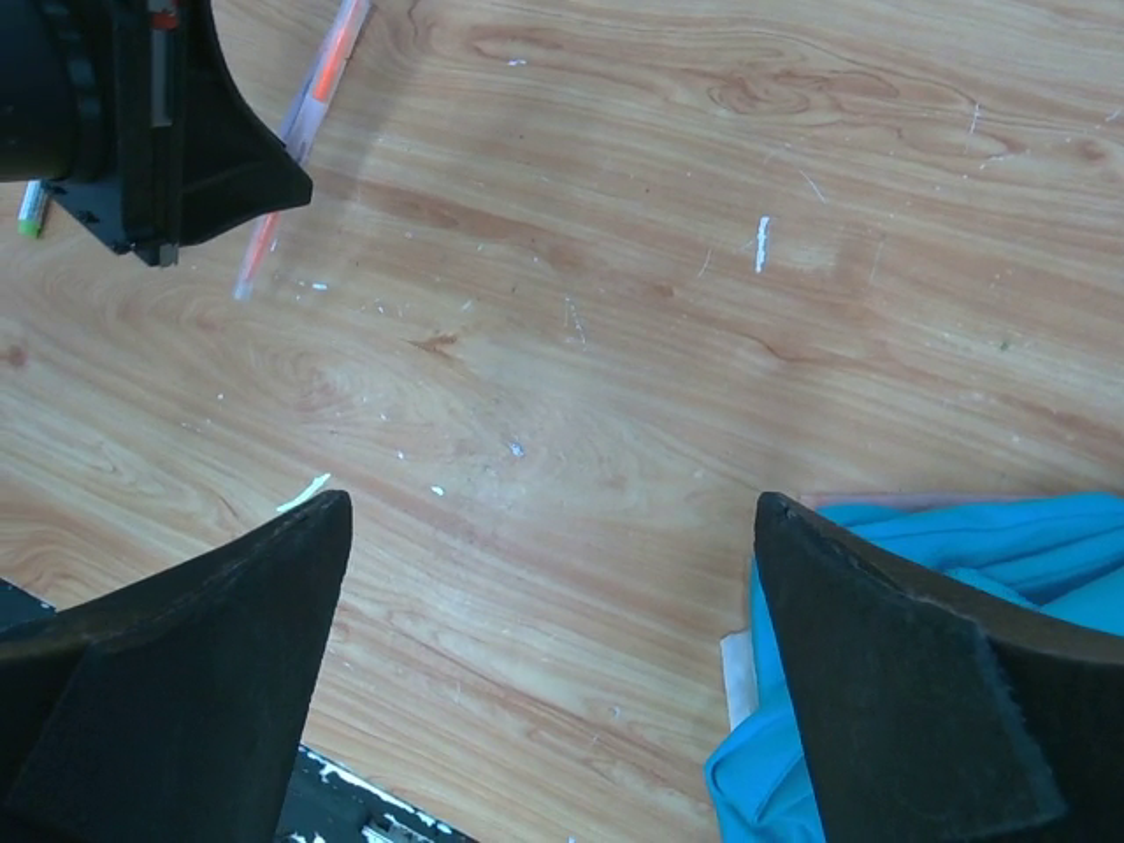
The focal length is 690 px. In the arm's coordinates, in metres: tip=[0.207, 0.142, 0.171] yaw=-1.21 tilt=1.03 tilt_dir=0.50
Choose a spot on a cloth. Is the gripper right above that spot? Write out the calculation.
Cloth: at (1021, 545)
Spot straight below the gripper: (619, 514)
Gap right in the picture ≈ 0.149 m
Gap up in the picture ≈ -0.011 m
Picture right, in the arm's axes = (cos(yaw), sin(yaw)) = (cos(-1.21), sin(-1.21)) = (0.353, -0.936)
Picture up, in the arm's axes = (-sin(yaw), cos(yaw)) = (0.936, 0.353)
Move = gap right * picture right + gap up * picture up = 0.149 * (0.353, -0.936) + (-0.011) * (0.936, 0.353) = (0.042, -0.143) m
New position = tip + move = (0.207, 0.142) + (0.042, -0.143) = (0.249, -0.001) m
Distance to move = sqrt(0.042^2 + (-0.143)^2) = 0.149 m
Lined up (within 0.02 m)? 0.149 >= 0.02, so no
